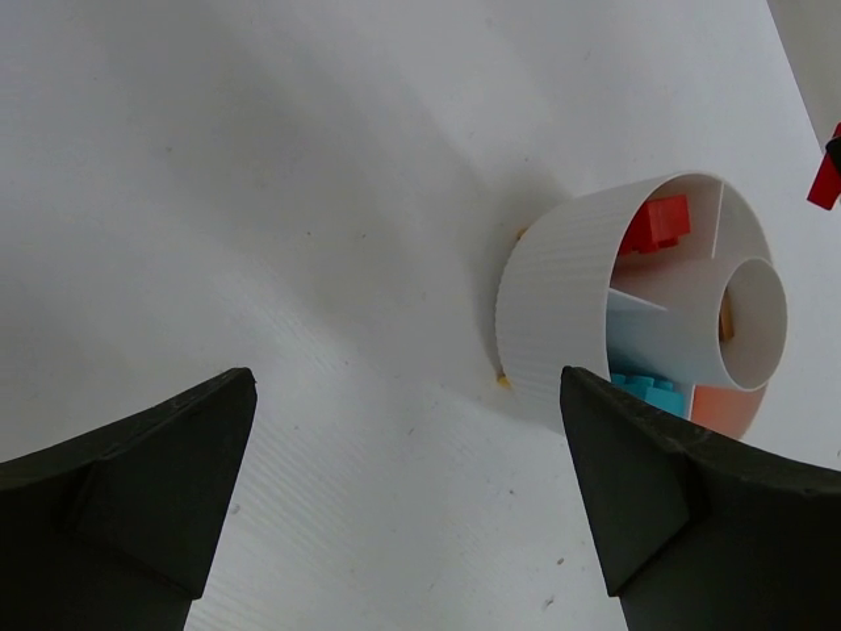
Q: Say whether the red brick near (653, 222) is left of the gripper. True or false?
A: False.
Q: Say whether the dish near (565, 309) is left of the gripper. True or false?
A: False.
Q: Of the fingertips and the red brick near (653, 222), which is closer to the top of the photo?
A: The red brick near (653, 222).
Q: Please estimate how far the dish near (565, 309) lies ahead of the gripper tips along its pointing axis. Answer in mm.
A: 69 millimetres.
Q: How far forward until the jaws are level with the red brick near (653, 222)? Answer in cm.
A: 10.0 centimetres.
